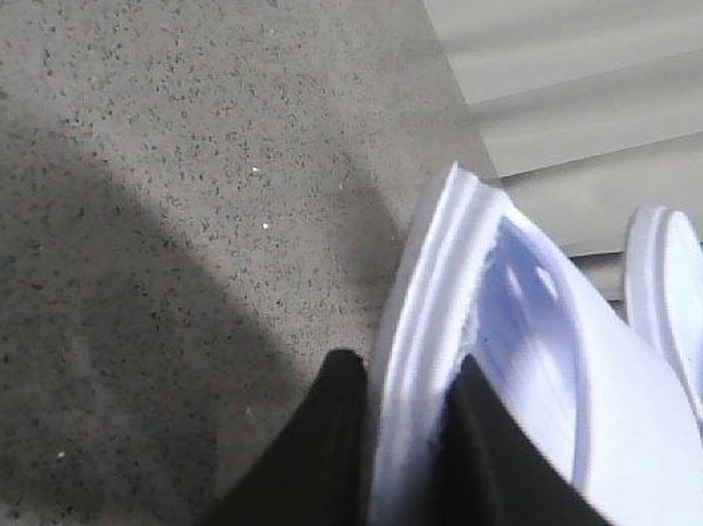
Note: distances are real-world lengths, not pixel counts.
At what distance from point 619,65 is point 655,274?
44.7cm

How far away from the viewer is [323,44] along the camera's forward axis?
433mm

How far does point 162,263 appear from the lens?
0.29 m

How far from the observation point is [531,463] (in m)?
0.08

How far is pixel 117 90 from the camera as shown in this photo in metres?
0.27

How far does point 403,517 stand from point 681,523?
0.264 ft

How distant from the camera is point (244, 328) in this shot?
1.091ft

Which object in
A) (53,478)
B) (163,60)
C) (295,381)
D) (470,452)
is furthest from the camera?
(295,381)

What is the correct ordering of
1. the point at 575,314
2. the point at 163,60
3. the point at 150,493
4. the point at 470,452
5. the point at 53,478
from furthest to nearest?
the point at 163,60 > the point at 150,493 > the point at 53,478 > the point at 575,314 > the point at 470,452

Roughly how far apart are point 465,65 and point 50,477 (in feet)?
1.83

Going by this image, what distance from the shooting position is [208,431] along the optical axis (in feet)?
1.00

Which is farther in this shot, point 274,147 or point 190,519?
point 274,147

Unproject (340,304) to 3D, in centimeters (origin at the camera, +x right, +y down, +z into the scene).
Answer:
(-0.6, 2.3, 42.1)

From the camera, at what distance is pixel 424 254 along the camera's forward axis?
112mm

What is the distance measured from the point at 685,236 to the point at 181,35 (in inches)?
8.92

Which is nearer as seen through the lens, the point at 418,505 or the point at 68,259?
the point at 418,505

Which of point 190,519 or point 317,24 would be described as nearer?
point 190,519

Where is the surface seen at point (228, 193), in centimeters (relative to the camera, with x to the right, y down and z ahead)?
(-5.5, -3.1, 33.0)

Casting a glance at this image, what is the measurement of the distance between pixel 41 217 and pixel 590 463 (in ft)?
0.59

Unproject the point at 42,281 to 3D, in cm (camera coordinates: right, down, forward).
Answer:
(-9.4, 0.5, 23.6)

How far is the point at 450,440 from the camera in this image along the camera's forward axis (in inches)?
3.73

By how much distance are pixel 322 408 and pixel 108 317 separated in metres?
0.18

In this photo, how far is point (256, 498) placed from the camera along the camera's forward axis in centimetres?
7.7
